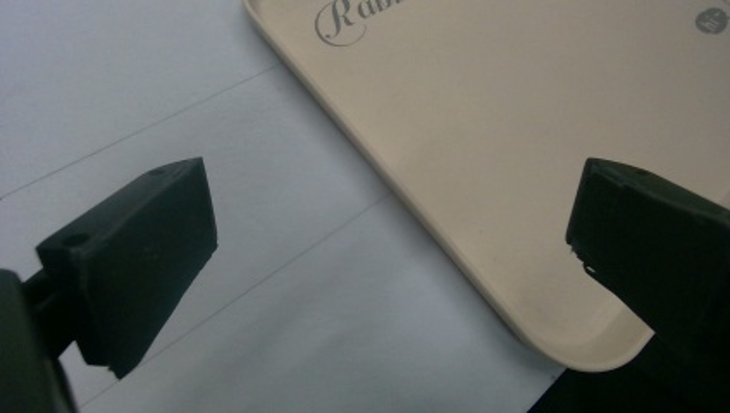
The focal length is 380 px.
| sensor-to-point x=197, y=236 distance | 0.085 meters |
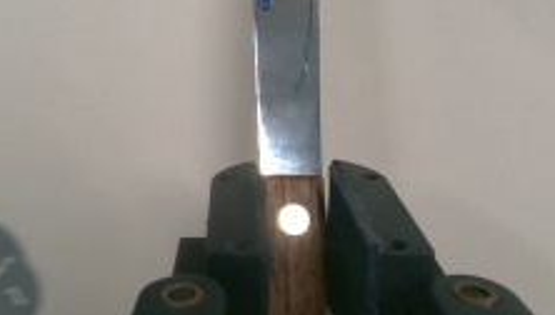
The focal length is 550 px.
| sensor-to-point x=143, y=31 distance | 0.158 meters |
